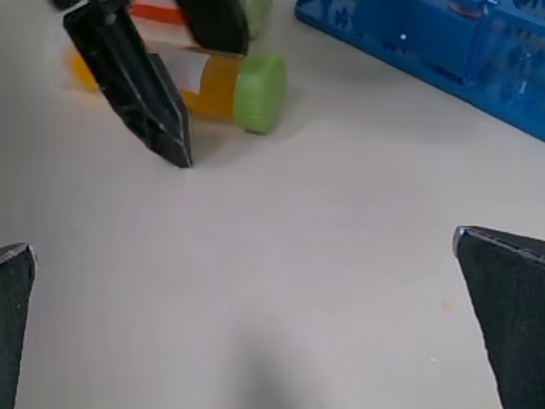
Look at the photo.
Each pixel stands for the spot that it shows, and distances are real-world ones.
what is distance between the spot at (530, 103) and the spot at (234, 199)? 14.3 cm
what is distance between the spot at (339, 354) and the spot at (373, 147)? 10.6 cm
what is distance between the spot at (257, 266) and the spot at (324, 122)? 9.1 cm
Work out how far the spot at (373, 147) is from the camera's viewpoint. 25.3 cm
